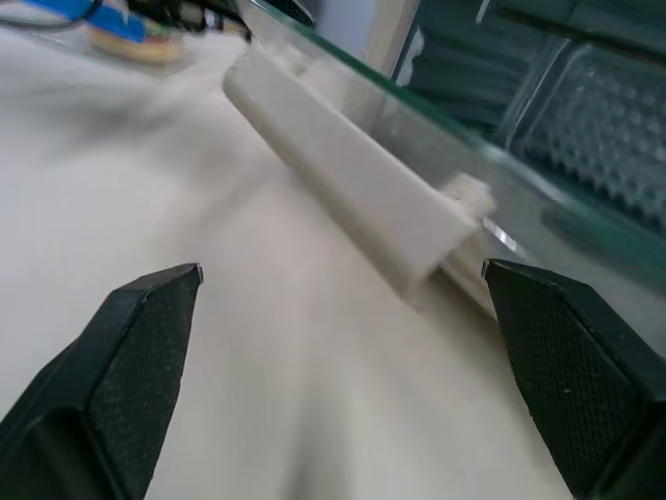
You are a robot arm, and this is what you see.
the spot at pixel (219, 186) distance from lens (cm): 28.3
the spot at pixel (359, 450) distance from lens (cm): 15.7
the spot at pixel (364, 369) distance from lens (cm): 18.9
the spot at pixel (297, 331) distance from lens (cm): 19.6
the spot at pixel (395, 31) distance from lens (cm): 28.9
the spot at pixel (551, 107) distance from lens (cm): 37.6
